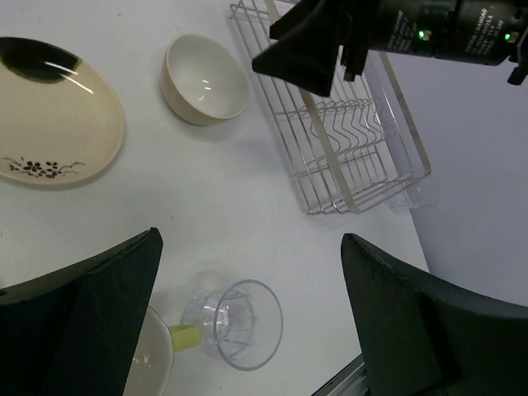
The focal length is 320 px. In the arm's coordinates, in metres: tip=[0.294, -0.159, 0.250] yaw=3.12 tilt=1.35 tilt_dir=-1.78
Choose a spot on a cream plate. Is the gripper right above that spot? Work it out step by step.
Cream plate: at (61, 113)
Going straight down, the gripper lands at: (107, 289)
Offset right in the image ≈ -0.082 m
Offset up in the image ≈ 0.169 m
Image right, in the arm's axes = (cos(yaw), sin(yaw)) = (cos(3.12), sin(3.12)) = (-1.000, 0.022)
Image up, in the arm's axes = (-sin(yaw), cos(yaw)) = (-0.022, -1.000)
Move = offset right · image right + offset up · image up = -0.082 · (-1.000, 0.022) + 0.169 · (-0.022, -1.000) = (0.078, -0.171) m
Target = tip + move = (0.294, -0.159) + (0.078, -0.171) = (0.372, -0.330) m
Distance to move = √(0.078² + (-0.171)²) = 0.188 m
Lined up (within 0.02 m)? 0.188 ≥ 0.02, so no
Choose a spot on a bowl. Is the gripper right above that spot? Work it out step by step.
Bowl: at (204, 82)
Going straight down, the gripper lands at: (107, 289)
Offset right in the image ≈ 0.074 m
Offset up in the image ≈ 0.299 m
Image right, in the arm's axes = (cos(yaw), sin(yaw)) = (cos(3.12), sin(3.12)) = (-1.000, 0.022)
Image up, in the arm's axes = (-sin(yaw), cos(yaw)) = (-0.022, -1.000)
Move = offset right · image right + offset up · image up = 0.074 · (-1.000, 0.022) + 0.299 · (-0.022, -1.000) = (-0.081, -0.297) m
Target = tip + move = (0.294, -0.159) + (-0.081, -0.297) = (0.213, -0.456) m
Distance to move = √((-0.081)² + (-0.297)²) = 0.308 m
Lined up (within 0.02 m)? 0.308 ≥ 0.02, so no
